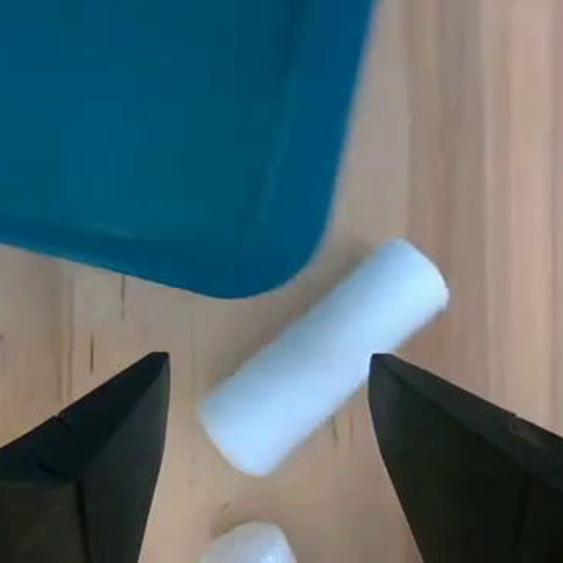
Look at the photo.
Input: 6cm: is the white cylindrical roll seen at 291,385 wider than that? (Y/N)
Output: N
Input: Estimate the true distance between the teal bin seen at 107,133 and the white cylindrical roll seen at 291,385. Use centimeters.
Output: 9.5
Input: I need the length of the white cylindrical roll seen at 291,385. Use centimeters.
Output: 7.8
